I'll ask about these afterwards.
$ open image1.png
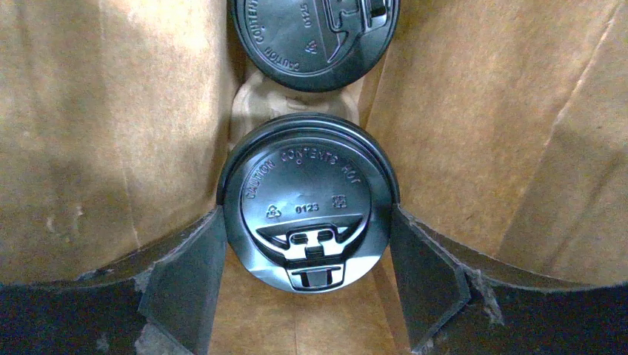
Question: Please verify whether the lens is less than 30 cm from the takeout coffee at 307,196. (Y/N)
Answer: Y

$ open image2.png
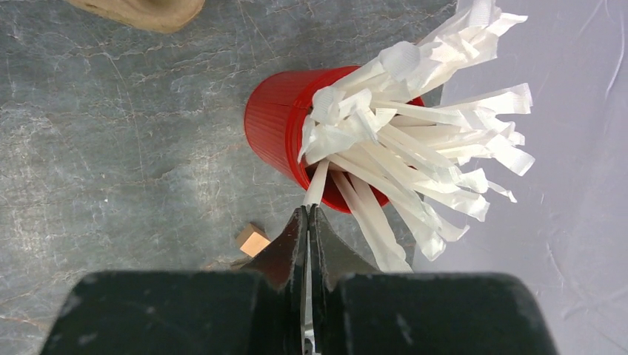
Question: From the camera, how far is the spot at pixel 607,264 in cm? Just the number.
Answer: 31.0

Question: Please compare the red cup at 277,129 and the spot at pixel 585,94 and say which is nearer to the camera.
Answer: red cup at 277,129

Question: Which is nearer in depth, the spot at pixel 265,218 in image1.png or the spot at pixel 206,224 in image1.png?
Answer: spot at pixel 206,224 in image1.png

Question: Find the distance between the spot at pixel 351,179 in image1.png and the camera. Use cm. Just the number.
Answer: 14.0

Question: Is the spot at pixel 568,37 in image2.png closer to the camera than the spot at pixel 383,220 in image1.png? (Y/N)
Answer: N

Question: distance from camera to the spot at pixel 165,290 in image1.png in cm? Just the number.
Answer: 8.3

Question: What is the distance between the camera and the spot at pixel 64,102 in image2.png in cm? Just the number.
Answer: 26.8

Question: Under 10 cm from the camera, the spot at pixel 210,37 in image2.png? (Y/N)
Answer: N

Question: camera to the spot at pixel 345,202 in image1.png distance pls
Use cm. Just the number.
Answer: 14.3

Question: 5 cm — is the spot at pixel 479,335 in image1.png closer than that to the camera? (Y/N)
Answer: N

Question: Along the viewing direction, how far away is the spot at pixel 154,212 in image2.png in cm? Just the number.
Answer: 31.9

